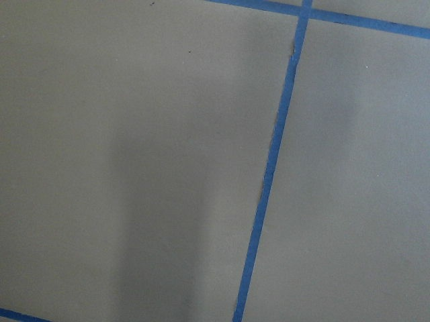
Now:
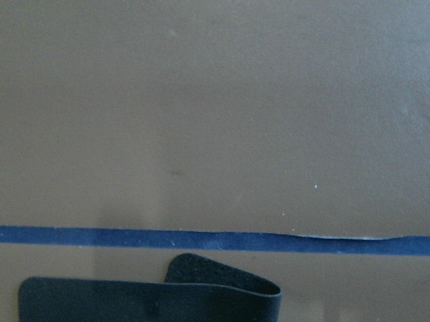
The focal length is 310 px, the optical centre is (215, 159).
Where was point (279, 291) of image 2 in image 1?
out of view
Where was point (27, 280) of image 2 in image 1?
out of view
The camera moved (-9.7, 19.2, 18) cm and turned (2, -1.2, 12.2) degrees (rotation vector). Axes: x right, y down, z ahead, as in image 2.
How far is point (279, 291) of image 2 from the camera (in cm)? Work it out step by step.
In image 1: out of view, so can't triangulate
Depth ≈ 17.3 cm
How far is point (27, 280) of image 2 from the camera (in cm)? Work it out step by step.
In image 1: out of view, so can't triangulate
Depth ≈ 17.4 cm
